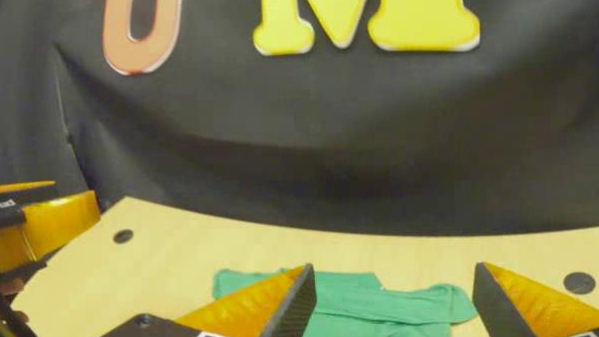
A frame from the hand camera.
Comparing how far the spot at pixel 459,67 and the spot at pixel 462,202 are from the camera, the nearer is the spot at pixel 459,67.
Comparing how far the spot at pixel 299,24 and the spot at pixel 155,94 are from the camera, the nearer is the spot at pixel 299,24.
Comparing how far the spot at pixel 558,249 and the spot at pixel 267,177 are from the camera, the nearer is the spot at pixel 558,249.
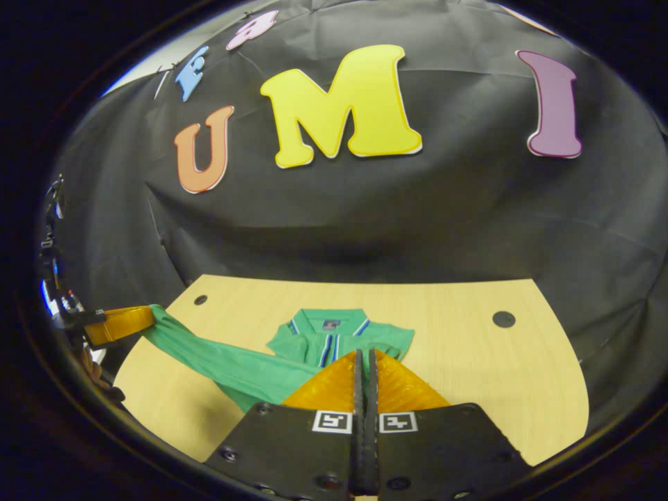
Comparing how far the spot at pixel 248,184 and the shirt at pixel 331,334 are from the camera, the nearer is the shirt at pixel 331,334.
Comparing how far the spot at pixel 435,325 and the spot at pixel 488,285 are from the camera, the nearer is the spot at pixel 435,325.
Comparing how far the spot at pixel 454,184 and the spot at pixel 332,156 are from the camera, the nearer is the spot at pixel 454,184.
